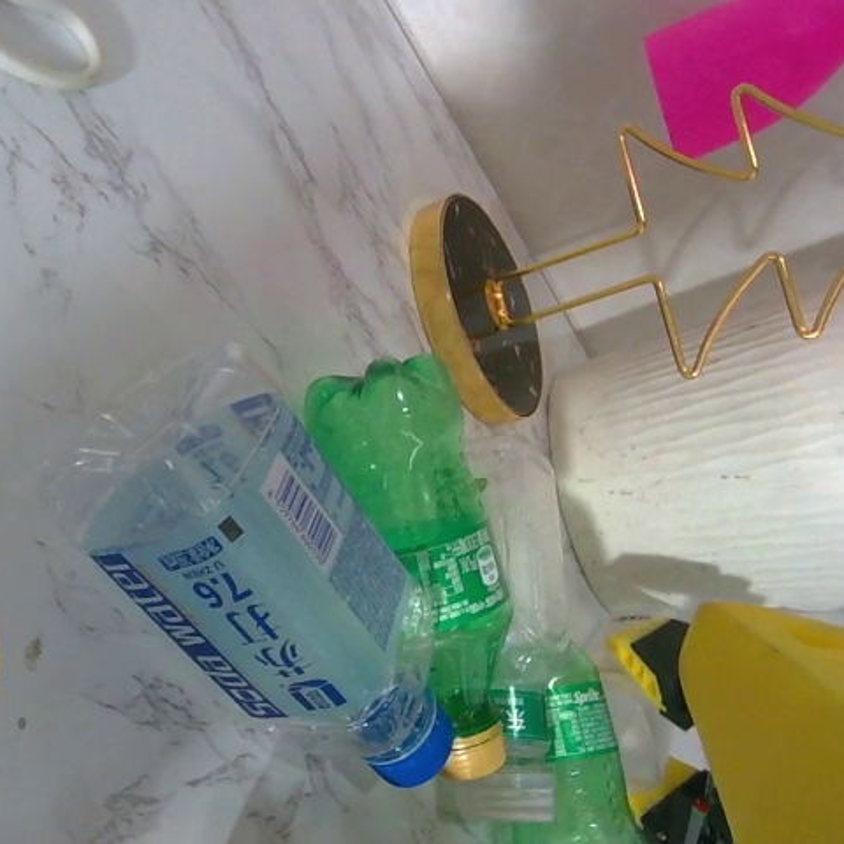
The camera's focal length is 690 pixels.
Would 'it's to the left of the green bottle at (385, 429)' be a correct hint for locating the blue-labelled bottle at (197, 491) in this photo?
Answer:
yes
To push the blue-labelled bottle at (197, 491) away from the green bottle at (385, 429), which side of the blue-labelled bottle at (197, 491) does my hand go on, left or right, from the camera's view?
Answer:
right
Cutting a taut straight cable from the camera to each object, which object, the blue-labelled bottle at (197, 491) or the green bottle at (385, 429), gets the longer cable?
Answer:
the green bottle
At a constant speed, which of the green bottle at (385, 429) or the blue-labelled bottle at (197, 491) would the camera reach later if heading straight for it?
Answer:
the green bottle
